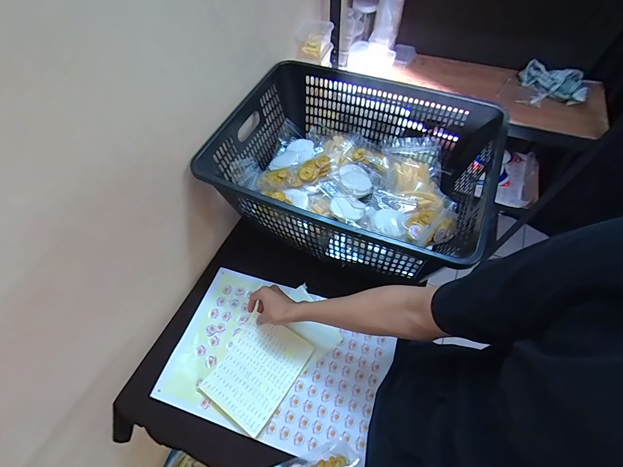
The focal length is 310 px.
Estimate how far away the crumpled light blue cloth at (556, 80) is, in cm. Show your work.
Edges: (519, 84), (586, 84)
Real size ≈ 22.2 cm
Apparent size = 586 - 519 = 67 px
Distance = focal length × real size / apparent size = 310 × 22.2 / 67 = 102.7 cm
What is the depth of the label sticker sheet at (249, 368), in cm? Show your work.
Edges: (289, 329), (225, 413)
Real size ≈ 23.3 cm
Apparent size = √((289 - 225)² + (413 - 329)²) = 106 px
Distance = focal length × real size / apparent size = 310 × 23.3 / 106 = 68.1 cm
